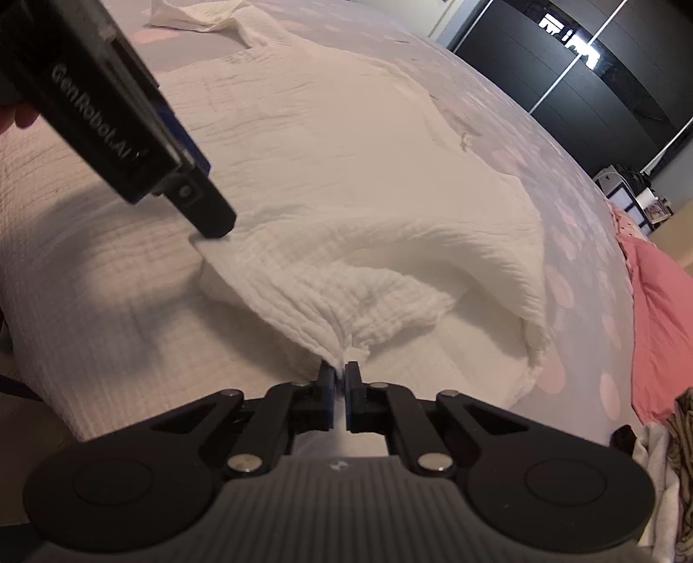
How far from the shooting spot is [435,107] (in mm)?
451

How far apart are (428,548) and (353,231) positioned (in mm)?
155

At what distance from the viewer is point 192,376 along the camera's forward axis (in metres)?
0.141

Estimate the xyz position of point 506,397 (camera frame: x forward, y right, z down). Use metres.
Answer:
(0.208, 0.124, 0.081)

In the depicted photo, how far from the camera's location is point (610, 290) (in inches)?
18.49

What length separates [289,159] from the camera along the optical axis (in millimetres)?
247

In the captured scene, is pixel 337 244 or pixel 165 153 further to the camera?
pixel 337 244

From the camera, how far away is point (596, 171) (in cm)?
164.2

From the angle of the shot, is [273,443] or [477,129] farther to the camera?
[477,129]

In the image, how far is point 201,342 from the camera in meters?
0.151

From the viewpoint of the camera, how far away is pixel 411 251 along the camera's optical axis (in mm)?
185

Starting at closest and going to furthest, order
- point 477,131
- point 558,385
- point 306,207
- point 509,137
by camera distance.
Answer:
1. point 306,207
2. point 558,385
3. point 477,131
4. point 509,137

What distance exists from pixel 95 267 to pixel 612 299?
28.92 inches

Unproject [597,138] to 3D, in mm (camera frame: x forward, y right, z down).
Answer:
(1527, 1787, -1037)

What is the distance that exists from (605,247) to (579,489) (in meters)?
0.850

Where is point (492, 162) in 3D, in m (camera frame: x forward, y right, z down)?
(0.456, 0.247, -0.204)

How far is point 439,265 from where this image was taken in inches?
7.83

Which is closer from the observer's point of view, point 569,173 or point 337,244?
point 337,244

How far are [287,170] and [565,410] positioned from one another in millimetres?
336

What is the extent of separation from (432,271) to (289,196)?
0.113 meters

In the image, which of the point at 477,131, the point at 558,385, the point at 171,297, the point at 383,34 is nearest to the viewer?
the point at 171,297

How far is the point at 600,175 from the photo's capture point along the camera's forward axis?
1.430 metres

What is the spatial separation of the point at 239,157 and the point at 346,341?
165mm
